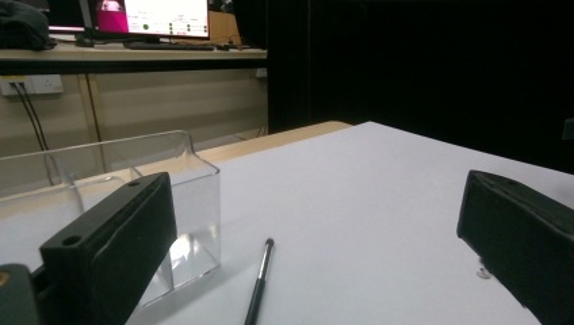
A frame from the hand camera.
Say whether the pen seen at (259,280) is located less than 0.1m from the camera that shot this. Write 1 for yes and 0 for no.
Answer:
0
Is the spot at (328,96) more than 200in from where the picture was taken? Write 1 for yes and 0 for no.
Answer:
0
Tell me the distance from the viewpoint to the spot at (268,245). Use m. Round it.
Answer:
0.26m
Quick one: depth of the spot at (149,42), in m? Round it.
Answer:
1.64m
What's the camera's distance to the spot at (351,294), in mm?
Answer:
227mm
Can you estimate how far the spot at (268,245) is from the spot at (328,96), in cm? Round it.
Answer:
149cm
